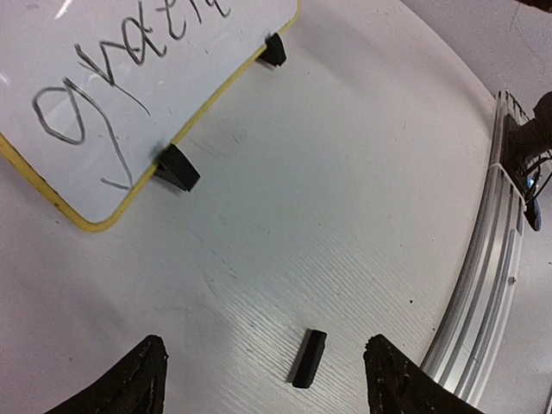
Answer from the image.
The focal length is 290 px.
Input: Putting the small black cap at (310, 357) and the aluminium rail at (483, 285) in a lunchbox without changing their sideways order in the image, on which side does the aluminium rail at (483, 285) end up: right or left?
Output: right
Input: Tearing strips off a print of this image starting at its bottom, which of the small black cap at (310, 357) or the aluminium rail at (483, 285) is torn away first?
Output: the small black cap
Input: Approaching the aluminium rail at (483, 285) to sweep it apart from the small black cap at (310, 357): come at it from the right or left, in camera terms?
Output: left
